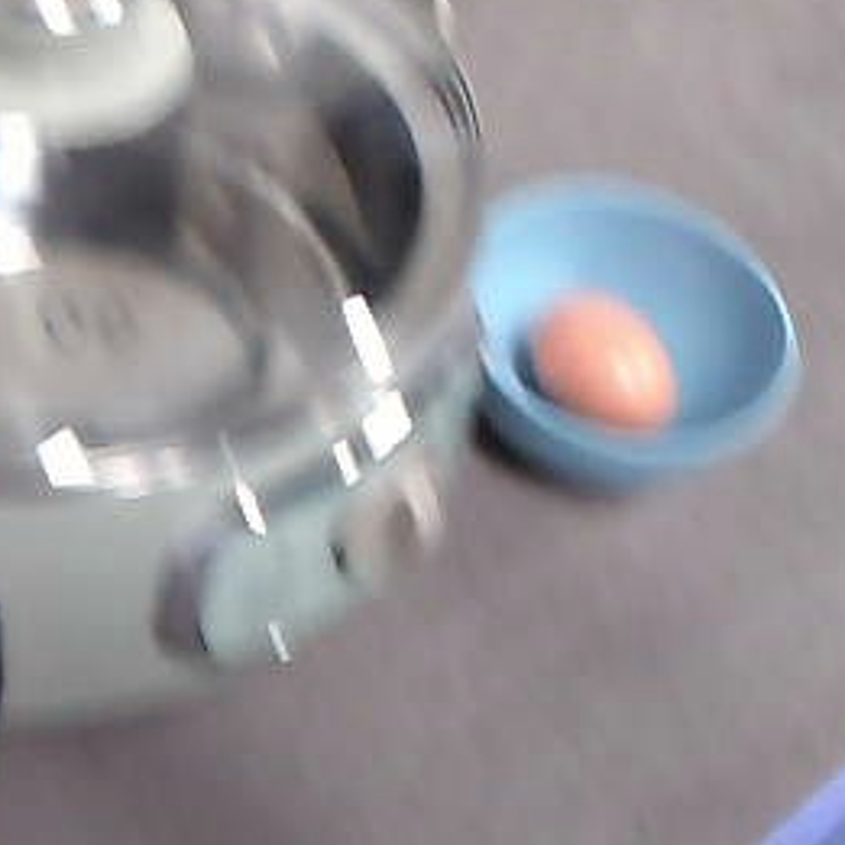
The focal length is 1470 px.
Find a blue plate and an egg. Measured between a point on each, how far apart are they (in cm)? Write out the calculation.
Blue plate: at (564, 234), depth ≈ 54.5 cm
Egg: at (600, 364), depth ≈ 50.3 cm
Difference across the image ≈ 4.9 cm
Depth difference = 54.5 − 50.3 = 4.2 cm
Distance = √(difference across the image² + depth difference²) = √(4.9² + 4.2²) = 6.5 cm
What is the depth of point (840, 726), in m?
0.468
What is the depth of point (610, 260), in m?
0.551
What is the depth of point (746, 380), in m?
0.516
